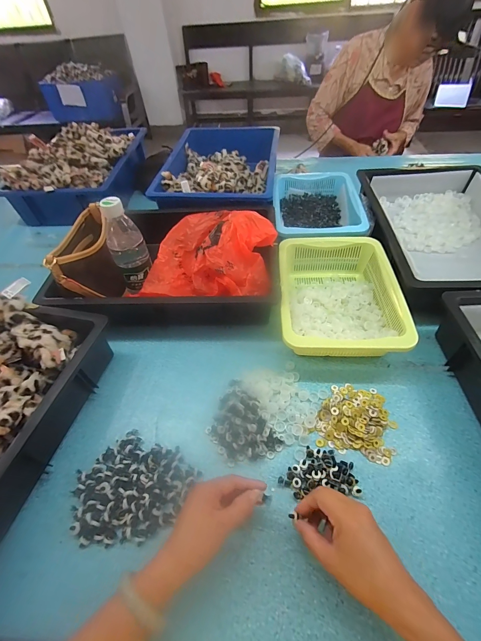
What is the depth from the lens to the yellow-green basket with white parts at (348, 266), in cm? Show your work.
Opposite edges: (280, 320), (413, 321)
Physical size across the line of sight ≈ 25.8 cm
Apparent size = √((413 − 280)² + (321 − 320)²) = 133 px
Focal length ≈ 290 px
Depth = focal length × physical size / apparent size = 290 × 25.8 / 133 = 56.3 cm
